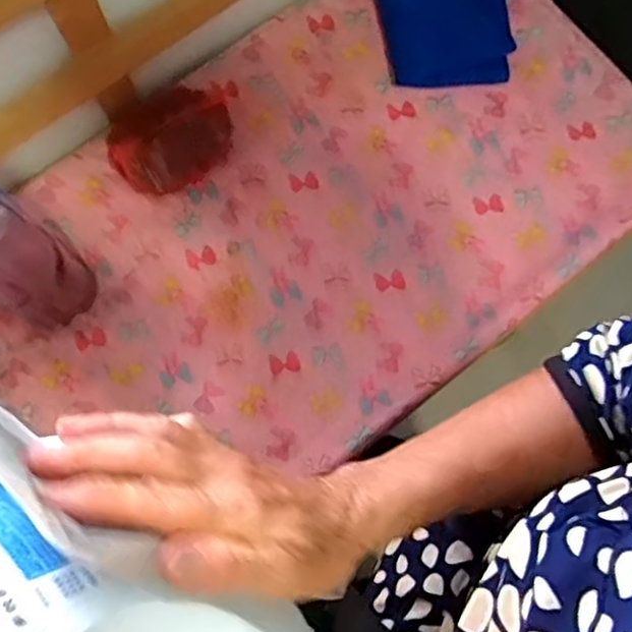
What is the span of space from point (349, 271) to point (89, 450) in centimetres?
51.5

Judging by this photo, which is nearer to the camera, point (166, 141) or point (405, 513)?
point (405, 513)

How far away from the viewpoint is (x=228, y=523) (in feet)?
0.95

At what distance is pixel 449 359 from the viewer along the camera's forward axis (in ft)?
2.46

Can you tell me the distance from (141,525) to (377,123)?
64.5 cm

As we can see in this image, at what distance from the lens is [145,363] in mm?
732

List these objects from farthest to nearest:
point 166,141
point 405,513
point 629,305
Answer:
point 629,305 > point 166,141 > point 405,513

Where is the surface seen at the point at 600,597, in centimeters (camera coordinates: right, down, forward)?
(10.5, 10.4, 26.4)

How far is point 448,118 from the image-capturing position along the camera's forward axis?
0.81 m

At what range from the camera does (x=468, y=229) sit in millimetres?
797

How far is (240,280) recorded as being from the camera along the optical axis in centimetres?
76.4

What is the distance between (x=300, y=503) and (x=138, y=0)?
669 mm

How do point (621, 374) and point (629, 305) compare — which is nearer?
point (621, 374)

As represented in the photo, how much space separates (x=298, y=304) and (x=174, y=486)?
19.06 inches

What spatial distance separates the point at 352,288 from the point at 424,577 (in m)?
0.40

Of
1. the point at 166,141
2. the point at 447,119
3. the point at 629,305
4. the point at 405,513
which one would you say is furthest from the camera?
the point at 629,305

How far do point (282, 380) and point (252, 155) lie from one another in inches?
10.58

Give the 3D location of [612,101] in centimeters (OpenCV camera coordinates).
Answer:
(36.2, -26.6, 82.0)

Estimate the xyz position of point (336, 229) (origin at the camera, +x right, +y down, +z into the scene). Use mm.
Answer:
(23, -104, 783)

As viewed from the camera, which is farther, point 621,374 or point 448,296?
point 448,296

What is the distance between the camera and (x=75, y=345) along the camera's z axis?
2.424 feet

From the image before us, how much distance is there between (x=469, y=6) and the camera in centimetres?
81.4

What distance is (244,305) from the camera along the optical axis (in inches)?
29.97
